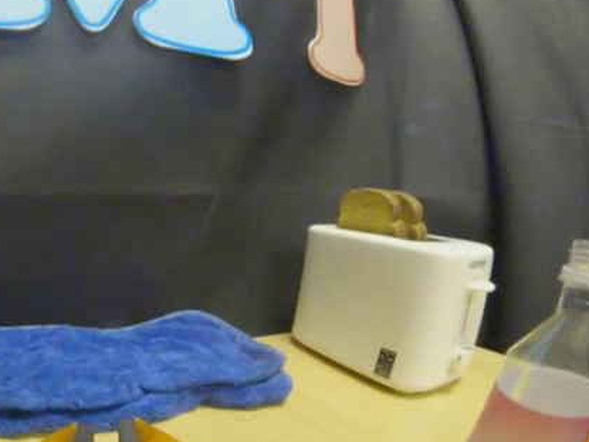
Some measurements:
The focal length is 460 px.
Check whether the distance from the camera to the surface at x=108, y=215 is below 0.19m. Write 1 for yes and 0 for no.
0
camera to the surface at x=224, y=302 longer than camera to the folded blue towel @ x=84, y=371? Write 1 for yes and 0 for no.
1
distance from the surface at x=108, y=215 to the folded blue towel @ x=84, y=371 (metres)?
Around 0.199m.
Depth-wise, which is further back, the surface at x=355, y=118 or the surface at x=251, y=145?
The surface at x=355, y=118.
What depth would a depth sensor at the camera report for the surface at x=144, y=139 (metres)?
Around 0.475m.
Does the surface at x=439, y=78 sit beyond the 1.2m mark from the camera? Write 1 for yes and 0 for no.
0
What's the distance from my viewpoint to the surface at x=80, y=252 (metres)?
Around 0.446m.
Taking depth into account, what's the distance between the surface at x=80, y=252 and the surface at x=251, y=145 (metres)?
Around 0.263m.
